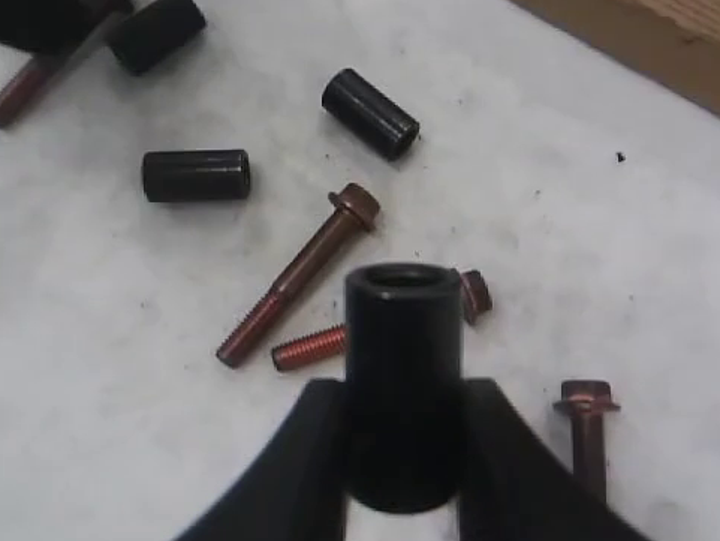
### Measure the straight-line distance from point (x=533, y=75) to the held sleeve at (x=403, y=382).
Looks like 20.2 cm.

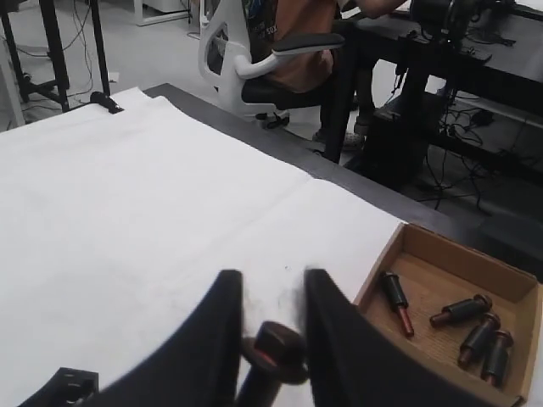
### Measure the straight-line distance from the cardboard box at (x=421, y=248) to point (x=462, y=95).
Looks like 257.4 cm.

